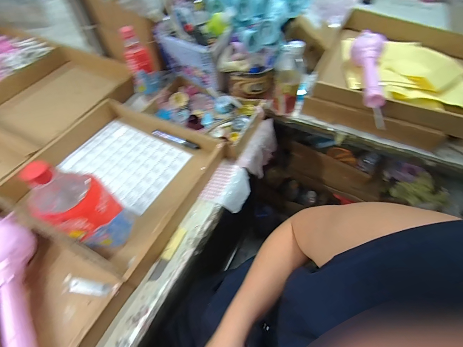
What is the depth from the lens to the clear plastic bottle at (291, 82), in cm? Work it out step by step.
Edges: (292, 41), (286, 114)
Actual span parallel to the image plane ≈ 19.8 cm
Span in pixels = √((292 - 286)² + (114 - 41)²) = 73 px
Focal length ≈ 230 px
Depth = focal length · actual span / span in pixels = 230 · 19.8 / 73 = 62.4 cm
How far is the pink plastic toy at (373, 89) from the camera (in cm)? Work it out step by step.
Edges: (377, 33), (376, 127)
Actual span parallel to the image plane ≈ 24.6 cm
Span in pixels = √((377 - 376)² + (127 - 33)²) = 94 px
Depth = focal length · actual span / span in pixels = 230 · 24.6 / 94 = 60.2 cm
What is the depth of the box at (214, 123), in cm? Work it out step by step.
Edges: (165, 86), (252, 132)
Actual span parallel to the image plane ≈ 27.5 cm
Span in pixels = √((252 - 165)² + (132 - 86)²) = 98 px
Depth = focal length · actual span / span in pixels = 230 · 27.5 / 98 = 64.5 cm
